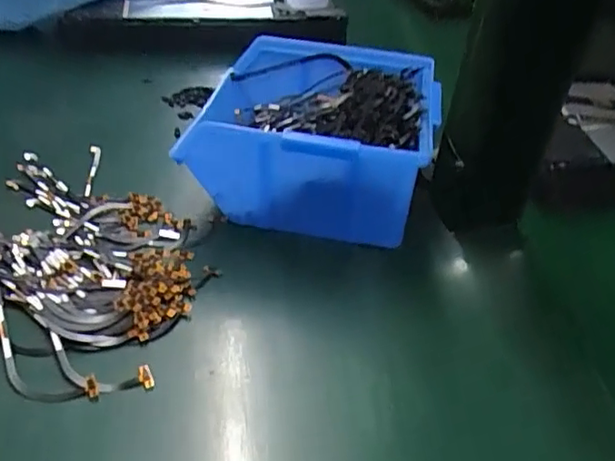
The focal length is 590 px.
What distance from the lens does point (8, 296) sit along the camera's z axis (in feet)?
0.899

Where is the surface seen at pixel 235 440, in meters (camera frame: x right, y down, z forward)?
(-0.028, 0.082, 0.229)

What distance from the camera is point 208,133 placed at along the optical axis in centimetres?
28.9

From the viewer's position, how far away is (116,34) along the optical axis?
1.673ft

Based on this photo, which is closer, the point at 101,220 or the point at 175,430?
the point at 175,430

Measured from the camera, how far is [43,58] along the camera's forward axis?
600mm

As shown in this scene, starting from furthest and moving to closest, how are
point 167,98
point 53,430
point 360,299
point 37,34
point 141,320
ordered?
point 37,34
point 167,98
point 360,299
point 141,320
point 53,430

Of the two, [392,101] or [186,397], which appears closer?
[186,397]

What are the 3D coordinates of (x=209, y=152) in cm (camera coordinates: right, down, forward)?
(-5.0, -3.9, 29.8)

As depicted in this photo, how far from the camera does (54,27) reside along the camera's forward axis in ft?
1.852

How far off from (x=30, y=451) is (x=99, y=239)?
12.0 cm

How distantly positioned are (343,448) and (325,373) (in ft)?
0.204

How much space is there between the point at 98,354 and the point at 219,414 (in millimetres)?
60

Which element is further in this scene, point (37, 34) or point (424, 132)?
point (37, 34)

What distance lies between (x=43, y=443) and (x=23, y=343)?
51mm

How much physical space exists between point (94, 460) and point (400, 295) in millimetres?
183

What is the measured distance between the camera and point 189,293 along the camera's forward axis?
0.285m

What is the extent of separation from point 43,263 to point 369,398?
0.209 meters

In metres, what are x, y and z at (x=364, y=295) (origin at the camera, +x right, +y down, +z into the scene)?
(0.033, 0.037, 0.336)

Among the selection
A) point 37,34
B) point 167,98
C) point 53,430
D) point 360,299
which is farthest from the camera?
point 37,34

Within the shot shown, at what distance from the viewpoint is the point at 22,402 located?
236 mm

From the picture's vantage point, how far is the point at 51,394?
0.239 m

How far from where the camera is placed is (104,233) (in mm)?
317
